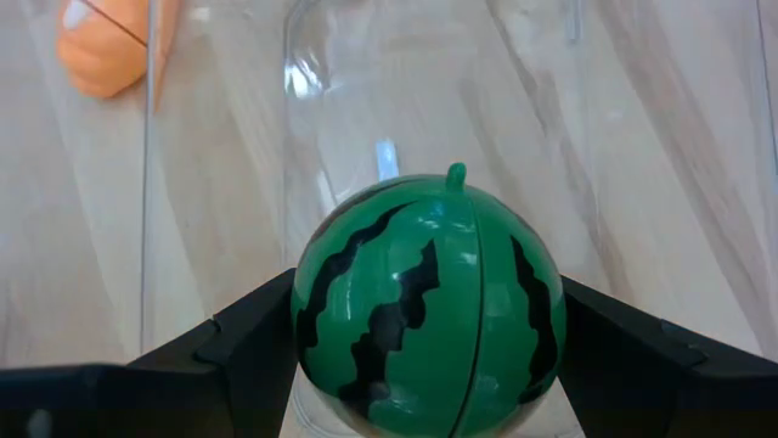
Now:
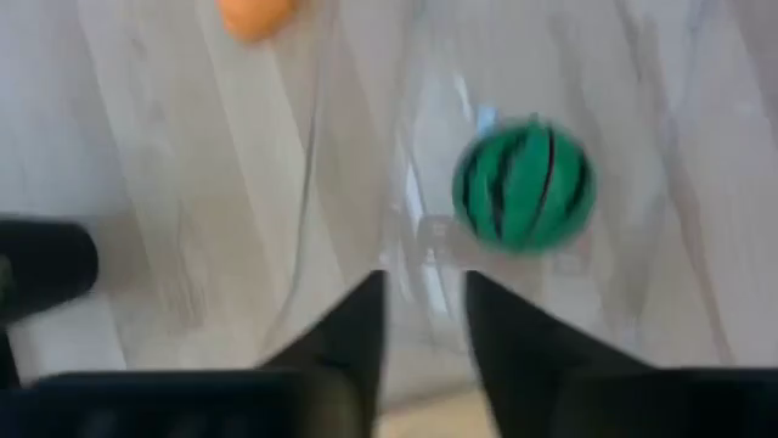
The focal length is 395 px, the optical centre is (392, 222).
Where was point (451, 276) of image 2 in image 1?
hidden
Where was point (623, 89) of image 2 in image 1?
[528, 140]
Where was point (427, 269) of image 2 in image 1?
hidden
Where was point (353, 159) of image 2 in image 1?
[234, 232]
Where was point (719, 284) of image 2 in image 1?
hidden
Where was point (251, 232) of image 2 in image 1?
[104, 332]
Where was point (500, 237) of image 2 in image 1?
moved
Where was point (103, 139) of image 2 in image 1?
out of view
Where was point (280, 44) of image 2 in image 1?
[144, 101]
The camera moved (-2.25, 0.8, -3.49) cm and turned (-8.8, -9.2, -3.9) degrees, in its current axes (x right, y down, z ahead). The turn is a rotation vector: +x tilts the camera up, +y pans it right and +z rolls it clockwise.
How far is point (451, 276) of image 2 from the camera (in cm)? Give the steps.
In image 1: hidden, so can't triangulate
Estimated depth ≈ 23.2 cm
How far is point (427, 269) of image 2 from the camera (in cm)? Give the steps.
In image 1: hidden, so can't triangulate
Estimated depth ≈ 23.6 cm
